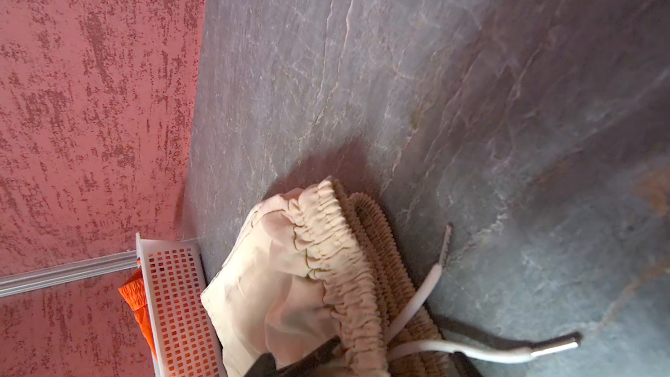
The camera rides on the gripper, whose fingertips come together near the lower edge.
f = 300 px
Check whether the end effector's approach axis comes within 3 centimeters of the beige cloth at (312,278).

no

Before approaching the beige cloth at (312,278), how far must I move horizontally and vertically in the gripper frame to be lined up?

left 2.5 centimeters, down 3.5 centimeters

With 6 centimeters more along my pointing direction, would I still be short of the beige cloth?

yes

